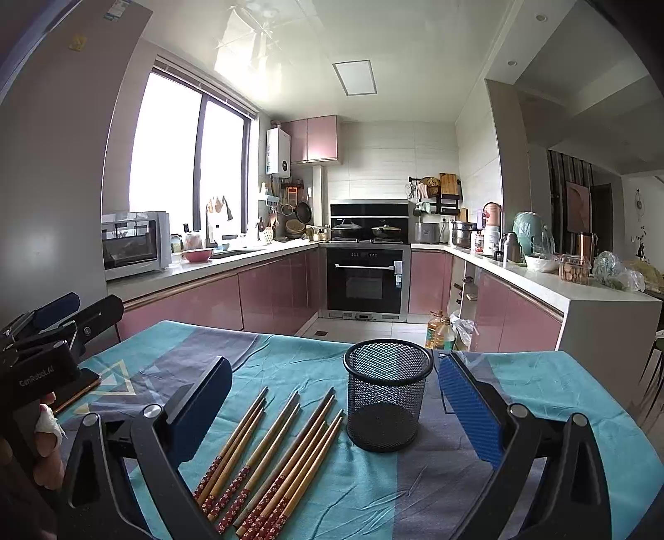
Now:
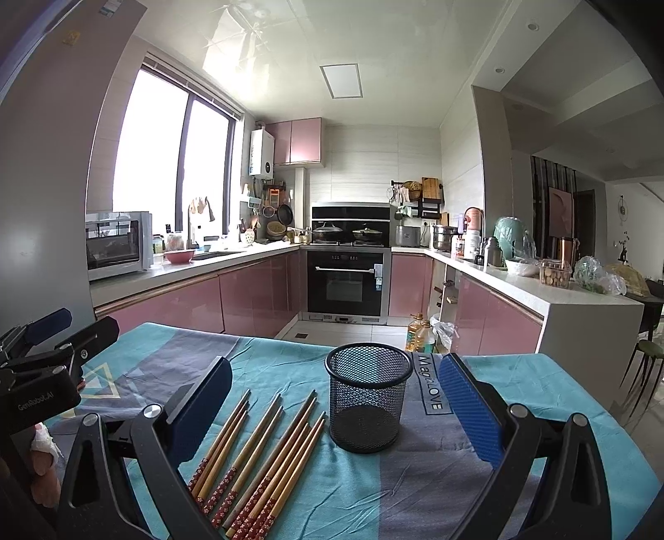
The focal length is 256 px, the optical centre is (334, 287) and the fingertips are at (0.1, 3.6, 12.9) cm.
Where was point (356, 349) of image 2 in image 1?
[376, 346]
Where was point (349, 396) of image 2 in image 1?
[368, 393]
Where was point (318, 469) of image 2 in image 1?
[334, 468]
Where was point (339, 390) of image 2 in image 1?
[357, 388]
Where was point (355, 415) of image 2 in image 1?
[372, 413]
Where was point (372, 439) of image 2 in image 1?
[390, 438]
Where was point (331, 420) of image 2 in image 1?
[349, 418]
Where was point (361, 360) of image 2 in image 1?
[381, 357]
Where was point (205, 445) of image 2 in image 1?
[218, 443]
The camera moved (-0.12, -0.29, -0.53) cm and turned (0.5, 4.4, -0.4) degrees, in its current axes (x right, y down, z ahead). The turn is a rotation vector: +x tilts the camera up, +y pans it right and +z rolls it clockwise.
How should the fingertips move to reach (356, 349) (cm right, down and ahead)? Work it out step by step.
Same point in image 1: (376, 346)
Lens distortion: small
With the camera's turn undone = (376, 346) rotated by (-0.5, -4.4, 0.4) degrees = (356, 348)
Parallax in y = 348 - 349 = -1 px, too small to triangulate
Depth: about 27.9 cm
Right of the camera: about 2.5 cm
Down from the camera: about 6.9 cm
From the fingertips = (right, down, depth) - fingertips = (2.5, 6.9, 27.9) - (0.1, 3.6, 12.9) = (2.4, 3.3, 15.0) cm
Between the fingers? no
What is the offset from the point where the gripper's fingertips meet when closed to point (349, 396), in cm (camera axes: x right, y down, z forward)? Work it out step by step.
Same point in image 1: (368, 393)
Lens distortion: small
With the camera's turn undone = (368, 393) rotated by (-0.5, -4.4, 0.4) degrees = (348, 395)
Parallax in x = 348 - 349 = -1 px, too small to triangulate
Depth: about 21.9 cm
Right of the camera: about 1.4 cm
Down from the camera: about 9.9 cm
From the fingertips = (right, down, depth) - fingertips = (1.4, 9.9, 21.9) - (0.1, 3.6, 12.9) = (1.3, 6.3, 9.0) cm
Between the fingers? no
